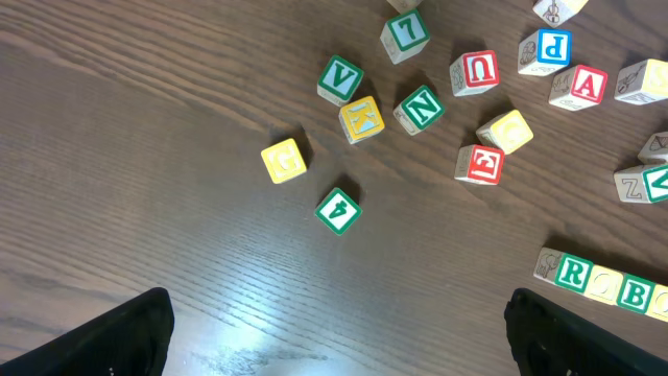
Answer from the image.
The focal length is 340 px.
With an aperture of 12 millimeters, is the gripper wide enough for the green-framed cube at (337, 212)?
Answer: No
left or right: which way does the green-framed cube at (337, 212) go to reach the wooden block at (578, 85)?
Answer: Right
If the wooden block at (578, 85) had to go to where the red-edged block at (478, 168) is, what would the move be in the camera's left/right, up/down and forward/back directions?
Answer: Left by 91 millimeters / down by 74 millimeters / back by 4 millimeters
Which direction on screen, down or up, brings the green-framed cube at (337, 212) to the wooden block at (578, 85)?
Answer: Up
Quick check: is the red-edged block at (478, 168) too wide for fingers that open to 86 millimeters?
Answer: No
